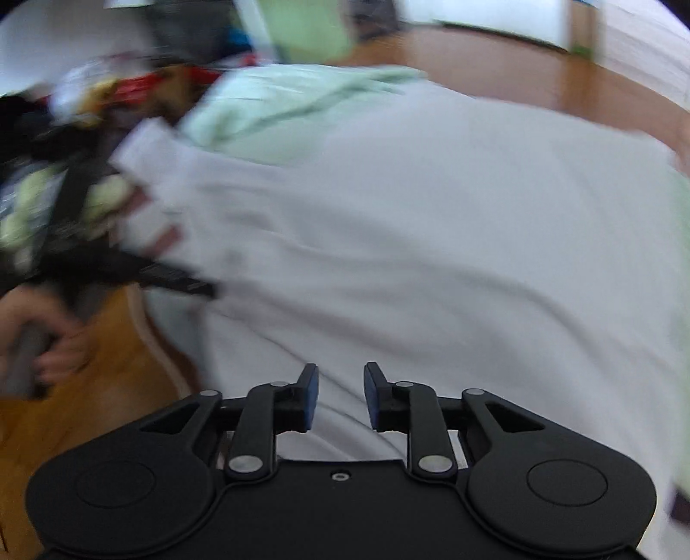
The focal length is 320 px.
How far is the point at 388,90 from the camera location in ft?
1.471

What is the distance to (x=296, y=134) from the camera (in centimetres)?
42.0

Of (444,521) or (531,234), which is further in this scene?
(531,234)

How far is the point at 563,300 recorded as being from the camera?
0.206 meters

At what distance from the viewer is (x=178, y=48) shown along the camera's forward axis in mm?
516

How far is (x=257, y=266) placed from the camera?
0.292 meters

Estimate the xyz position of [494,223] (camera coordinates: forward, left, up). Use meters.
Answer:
(0.260, -0.143, 0.069)

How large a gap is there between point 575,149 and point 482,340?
32.6cm

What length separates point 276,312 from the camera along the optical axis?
0.838 ft

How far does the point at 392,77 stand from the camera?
17.80 inches

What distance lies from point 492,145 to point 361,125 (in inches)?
7.35

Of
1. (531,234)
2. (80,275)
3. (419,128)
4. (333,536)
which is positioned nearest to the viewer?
(333,536)

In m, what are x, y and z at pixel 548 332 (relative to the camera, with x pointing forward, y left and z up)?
(0.196, -0.155, -0.025)

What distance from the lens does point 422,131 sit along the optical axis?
370mm

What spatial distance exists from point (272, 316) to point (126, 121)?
58.9cm

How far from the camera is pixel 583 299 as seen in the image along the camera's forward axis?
0.665 feet

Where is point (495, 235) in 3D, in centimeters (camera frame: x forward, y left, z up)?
(25.1, -13.8, 5.5)

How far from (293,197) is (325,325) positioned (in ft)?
0.550

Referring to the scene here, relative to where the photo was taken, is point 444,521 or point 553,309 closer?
point 444,521

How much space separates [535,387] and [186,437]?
20.6 centimetres

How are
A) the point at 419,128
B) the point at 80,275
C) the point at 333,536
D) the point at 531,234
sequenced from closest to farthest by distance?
the point at 333,536
the point at 80,275
the point at 531,234
the point at 419,128

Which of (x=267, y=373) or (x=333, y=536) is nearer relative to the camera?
(x=333, y=536)

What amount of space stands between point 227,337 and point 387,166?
0.810 feet
